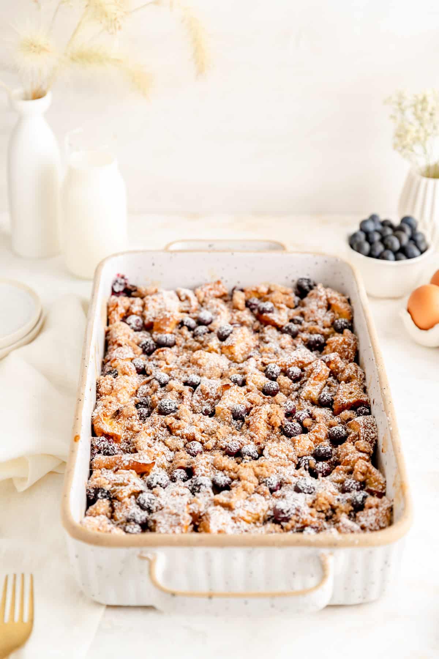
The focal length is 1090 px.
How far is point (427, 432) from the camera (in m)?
0.955
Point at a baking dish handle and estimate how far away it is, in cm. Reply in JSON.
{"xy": [293, 596], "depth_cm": 74.5}
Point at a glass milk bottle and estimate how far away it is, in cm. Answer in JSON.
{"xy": [93, 210], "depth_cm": 111.0}
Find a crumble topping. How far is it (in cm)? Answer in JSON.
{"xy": [232, 414], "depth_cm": 89.9}
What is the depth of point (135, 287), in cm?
104.5
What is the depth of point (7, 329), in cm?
103.5
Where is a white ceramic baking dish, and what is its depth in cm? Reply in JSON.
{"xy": [233, 555], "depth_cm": 75.0}
